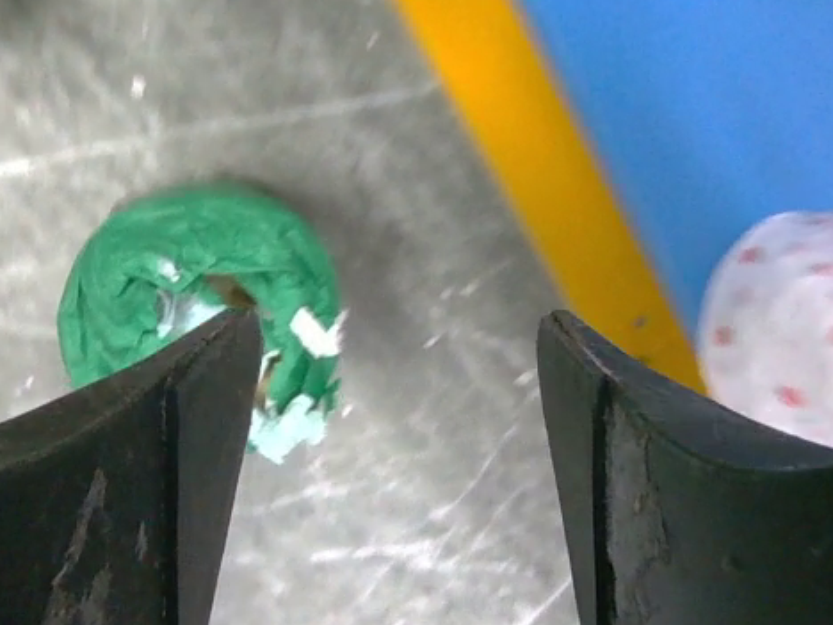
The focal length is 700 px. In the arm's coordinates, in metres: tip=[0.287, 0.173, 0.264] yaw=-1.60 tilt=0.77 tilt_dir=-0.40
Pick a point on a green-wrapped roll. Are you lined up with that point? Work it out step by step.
Green-wrapped roll: pixel (189, 253)
Going straight down, the gripper lands at: (301, 216)
Error right in the picture ≈ -0.045 m
Error up in the picture ≈ -0.007 m
Picture right, in the arm's axes = (cos(yaw), sin(yaw)) = (cos(-1.60), sin(-1.60)) = (-0.029, -1.000)
Picture up, in the arm's axes = (-sin(yaw), cos(yaw)) = (1.000, -0.029)
Move = error right × picture right + error up × picture up = -0.045 × (-0.029, -1.000) + (-0.007) × (1.000, -0.029) = (-0.006, 0.045) m
Target = tip + move = (0.287, 0.173) + (-0.006, 0.045) = (0.281, 0.218) m
Length of the move = √((-0.006)² + 0.045²) = 0.045 m
Lined up (within 0.02 m)? 0.045 ≥ 0.02, so no
